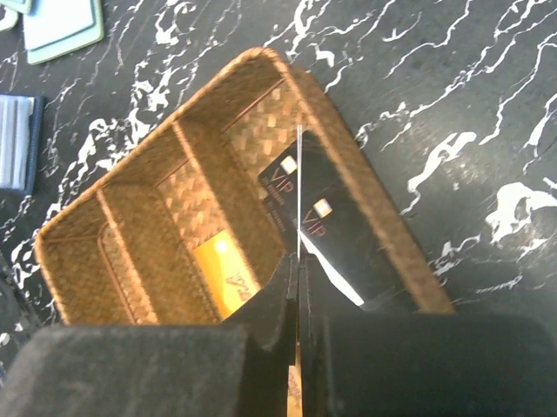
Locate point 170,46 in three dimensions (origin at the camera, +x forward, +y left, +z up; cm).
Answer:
(33.0, 9.2, 13.9)

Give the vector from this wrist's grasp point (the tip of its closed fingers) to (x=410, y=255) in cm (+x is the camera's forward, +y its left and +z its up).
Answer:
(5.9, -7.2, -0.8)

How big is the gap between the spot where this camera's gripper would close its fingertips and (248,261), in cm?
8.6

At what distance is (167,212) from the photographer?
33.0cm

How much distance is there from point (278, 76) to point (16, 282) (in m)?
0.38

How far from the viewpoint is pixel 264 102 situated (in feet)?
0.94

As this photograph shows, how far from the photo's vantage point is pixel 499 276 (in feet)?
0.73

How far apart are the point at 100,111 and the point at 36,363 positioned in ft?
1.25

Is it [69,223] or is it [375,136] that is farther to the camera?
[69,223]

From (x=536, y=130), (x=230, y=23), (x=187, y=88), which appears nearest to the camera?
(x=536, y=130)

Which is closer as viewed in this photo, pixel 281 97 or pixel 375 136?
pixel 375 136

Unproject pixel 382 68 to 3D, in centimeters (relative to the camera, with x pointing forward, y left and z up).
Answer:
(25.0, -7.0, 9.5)

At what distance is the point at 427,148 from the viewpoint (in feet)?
0.78

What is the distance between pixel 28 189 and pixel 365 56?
362mm

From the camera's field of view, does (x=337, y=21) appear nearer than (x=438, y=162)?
No

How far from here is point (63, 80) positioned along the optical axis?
39.1 centimetres

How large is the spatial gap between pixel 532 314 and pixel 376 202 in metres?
0.12

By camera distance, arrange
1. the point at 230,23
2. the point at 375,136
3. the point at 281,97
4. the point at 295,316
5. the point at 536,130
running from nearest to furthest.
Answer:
the point at 295,316
the point at 536,130
the point at 375,136
the point at 281,97
the point at 230,23

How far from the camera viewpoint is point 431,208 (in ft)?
0.78

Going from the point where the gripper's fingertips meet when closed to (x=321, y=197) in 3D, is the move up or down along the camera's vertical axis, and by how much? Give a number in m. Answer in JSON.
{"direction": "up", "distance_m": 0.027}

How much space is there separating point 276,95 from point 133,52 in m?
0.15

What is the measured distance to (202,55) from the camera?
315 mm

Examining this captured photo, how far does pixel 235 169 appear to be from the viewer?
0.28 meters

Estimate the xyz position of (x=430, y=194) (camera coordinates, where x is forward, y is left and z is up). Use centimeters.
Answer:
(23.9, -9.9, 0.9)

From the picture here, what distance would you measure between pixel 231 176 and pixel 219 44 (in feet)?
0.38

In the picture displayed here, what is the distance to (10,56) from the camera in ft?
1.40

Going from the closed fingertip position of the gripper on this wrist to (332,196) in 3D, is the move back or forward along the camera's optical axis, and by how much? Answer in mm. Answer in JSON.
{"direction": "forward", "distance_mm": 110}
